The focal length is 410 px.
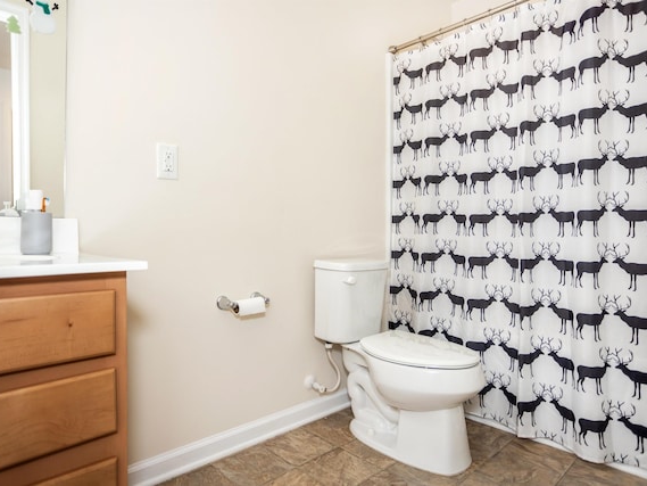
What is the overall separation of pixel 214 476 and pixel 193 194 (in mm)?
1070

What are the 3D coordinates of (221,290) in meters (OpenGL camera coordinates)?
(-0.42, -0.19, -1.64)

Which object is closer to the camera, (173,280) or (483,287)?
(173,280)

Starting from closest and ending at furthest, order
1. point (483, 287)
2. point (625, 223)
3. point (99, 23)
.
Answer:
point (99, 23) → point (625, 223) → point (483, 287)

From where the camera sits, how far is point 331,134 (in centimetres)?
204

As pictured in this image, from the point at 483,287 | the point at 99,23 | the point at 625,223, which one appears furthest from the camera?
the point at 483,287

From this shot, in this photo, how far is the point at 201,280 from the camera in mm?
1580

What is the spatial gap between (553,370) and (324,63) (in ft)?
5.66

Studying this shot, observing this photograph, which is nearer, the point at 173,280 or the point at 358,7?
the point at 173,280

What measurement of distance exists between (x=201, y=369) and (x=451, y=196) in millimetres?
1414

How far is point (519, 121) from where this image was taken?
181 centimetres

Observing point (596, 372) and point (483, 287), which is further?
point (483, 287)

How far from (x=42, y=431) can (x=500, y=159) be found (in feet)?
6.26

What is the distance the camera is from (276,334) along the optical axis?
1.86 meters

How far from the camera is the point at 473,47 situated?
1.96m

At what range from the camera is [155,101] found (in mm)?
1437

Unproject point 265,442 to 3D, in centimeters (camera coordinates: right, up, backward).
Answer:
(-26, -88, -178)

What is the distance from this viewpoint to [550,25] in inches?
67.4

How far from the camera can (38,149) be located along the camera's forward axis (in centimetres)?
122

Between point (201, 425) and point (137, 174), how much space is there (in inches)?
39.3

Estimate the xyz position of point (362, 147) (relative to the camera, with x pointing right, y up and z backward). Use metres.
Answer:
(0.21, 0.51, -2.19)

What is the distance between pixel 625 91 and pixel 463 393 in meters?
1.28

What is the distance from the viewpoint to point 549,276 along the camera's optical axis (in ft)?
5.68
